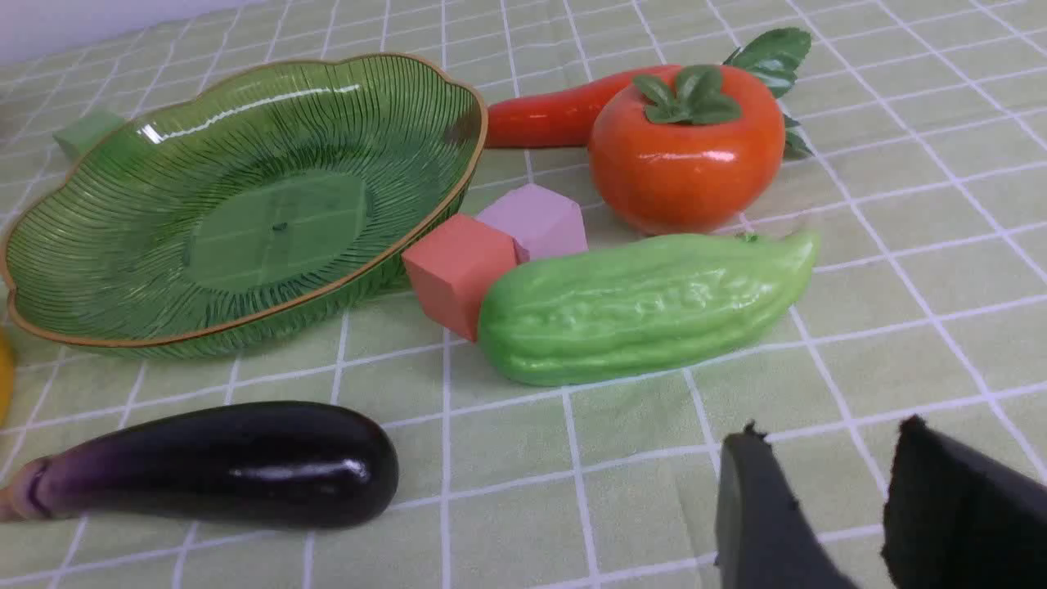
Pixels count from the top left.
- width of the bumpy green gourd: 0.047 metres
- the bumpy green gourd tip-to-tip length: 0.121 metres
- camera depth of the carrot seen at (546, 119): 0.404 metres
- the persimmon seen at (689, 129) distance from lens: 0.303 metres
